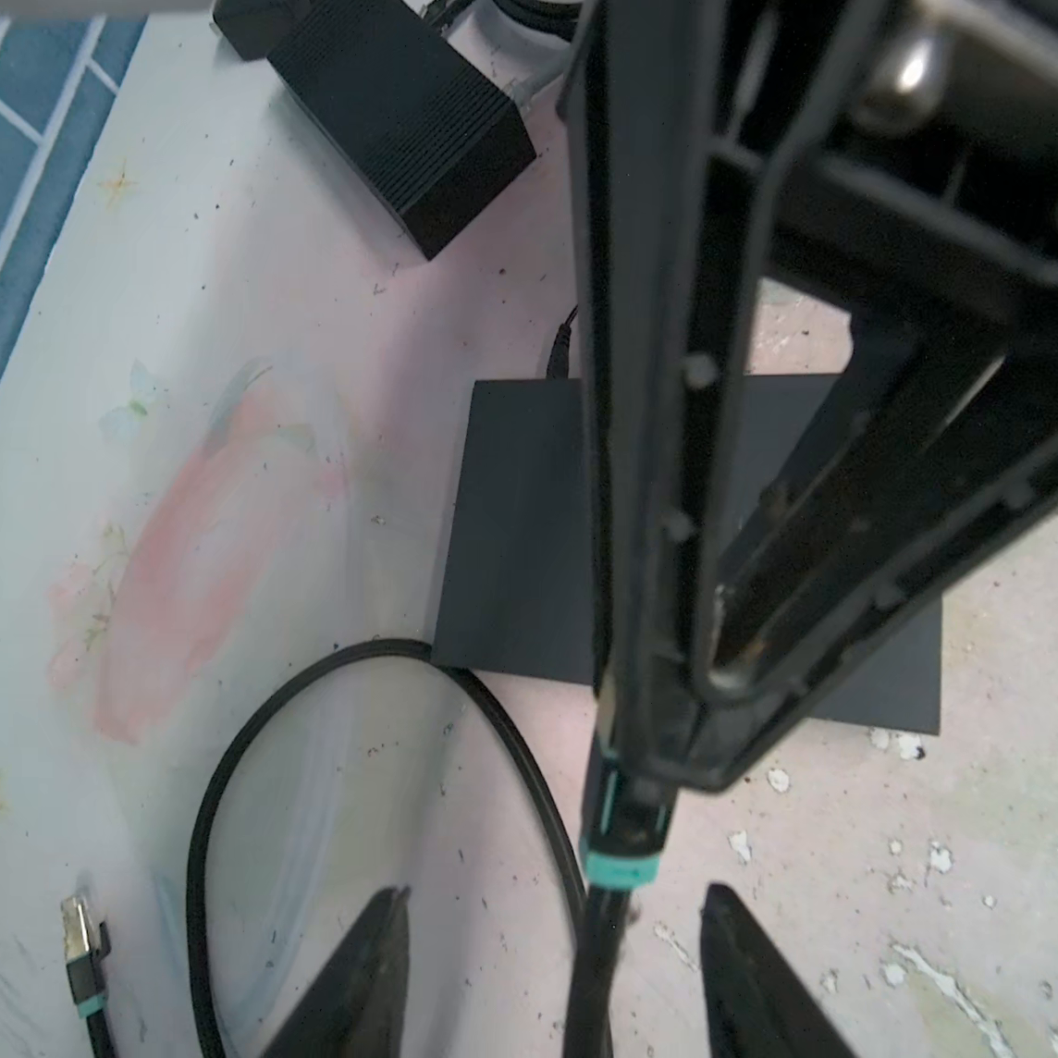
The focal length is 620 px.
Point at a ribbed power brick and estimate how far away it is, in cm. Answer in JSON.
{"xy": [425, 127], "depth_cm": 27.5}
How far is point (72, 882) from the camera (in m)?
0.281
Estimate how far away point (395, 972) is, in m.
0.084
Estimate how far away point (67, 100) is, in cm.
40.6
